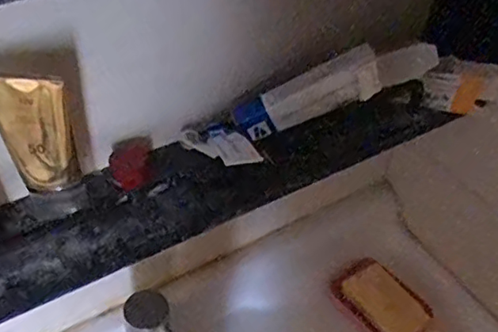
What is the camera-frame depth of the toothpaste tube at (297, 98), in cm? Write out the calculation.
Edge pixels: (238, 129), (376, 62)
Actual size across the line of sight ≈ 13.6 cm
Size in the image = √((376 − 238)² + (129 − 62)²) = 153 px
Focal length ≈ 570 px
Depth = focal length × actual size ÷ size in the image = 570 × 13.6 ÷ 153 = 50.7 cm
